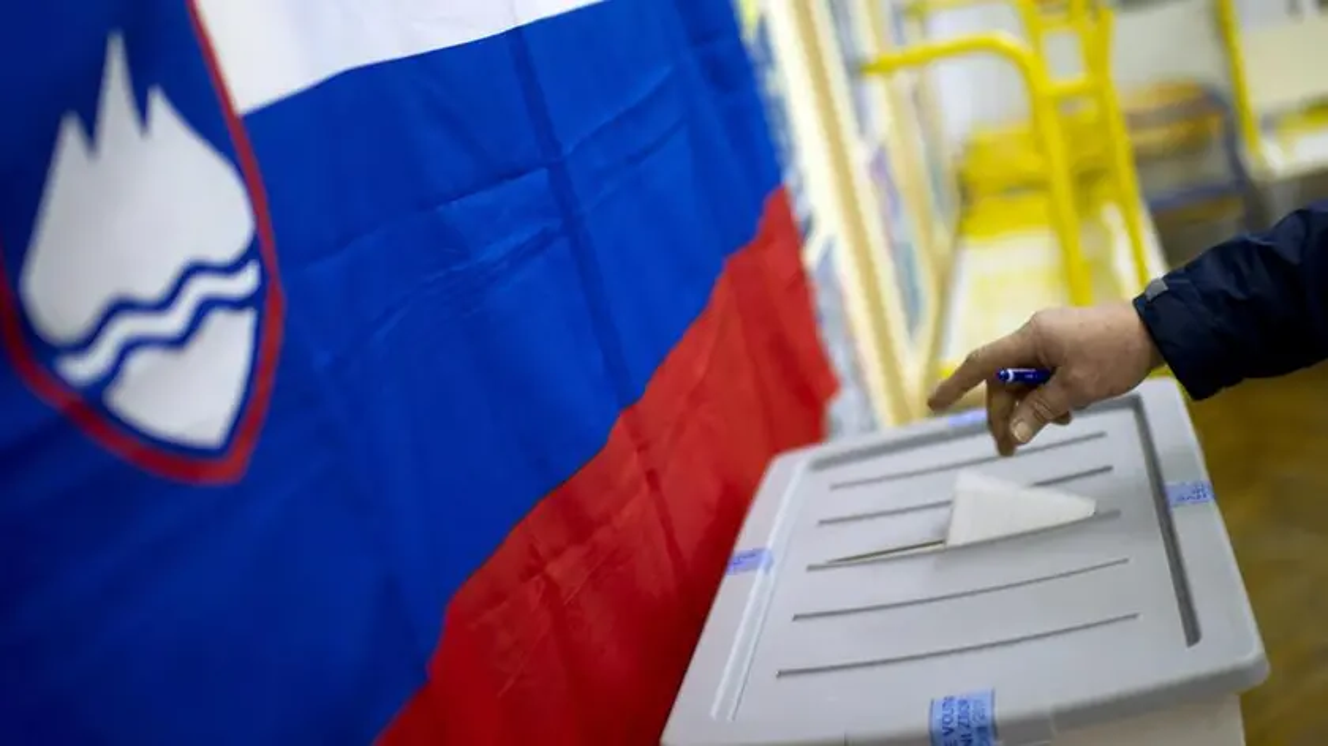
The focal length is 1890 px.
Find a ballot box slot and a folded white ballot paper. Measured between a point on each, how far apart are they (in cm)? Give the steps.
Ballot box slot: at (958, 647), depth ~ 135.1 cm
Folded white ballot paper: at (1009, 509), depth ~ 148.9 cm
Gap across the image ~ 10.8 cm
Depth gap = 148.9 - 135.1 = 13.8 cm
Distance = sqrt(gap across the image**2 + depth gap**2) = sqrt(10.8**2 + 13.8**2) = 17.5 cm
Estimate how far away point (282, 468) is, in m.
1.139
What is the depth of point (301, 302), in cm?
117.6
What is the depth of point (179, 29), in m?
1.112
